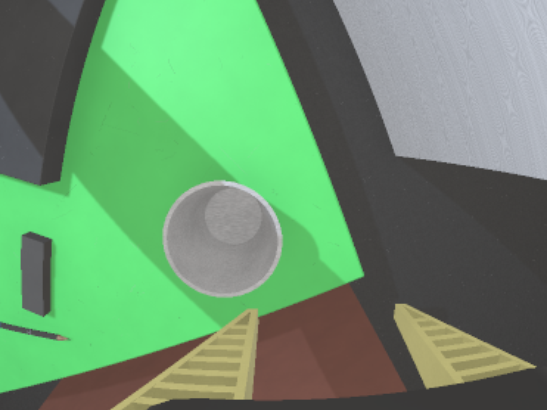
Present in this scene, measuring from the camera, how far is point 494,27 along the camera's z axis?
0.34 m

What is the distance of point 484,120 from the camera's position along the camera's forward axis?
461 millimetres

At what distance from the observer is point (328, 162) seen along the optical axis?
958mm

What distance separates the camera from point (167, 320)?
0.33 metres

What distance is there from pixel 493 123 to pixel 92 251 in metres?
0.55

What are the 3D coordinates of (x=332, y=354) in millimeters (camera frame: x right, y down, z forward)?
(93, 238, 512)

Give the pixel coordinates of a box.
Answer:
(34, 67)

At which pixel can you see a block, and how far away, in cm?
(36, 273), 30.0 cm

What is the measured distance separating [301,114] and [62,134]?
0.731ft

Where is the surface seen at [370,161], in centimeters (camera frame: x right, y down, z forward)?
(27.6, -12.6, 95.8)

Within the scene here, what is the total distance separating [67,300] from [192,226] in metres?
0.19

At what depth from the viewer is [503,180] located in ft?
3.19

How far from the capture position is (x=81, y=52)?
0.27 meters

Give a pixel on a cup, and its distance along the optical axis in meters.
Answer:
[221, 239], 0.309 meters

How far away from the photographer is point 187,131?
29.5 cm

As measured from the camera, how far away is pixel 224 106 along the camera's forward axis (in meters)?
0.29

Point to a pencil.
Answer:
(30, 331)
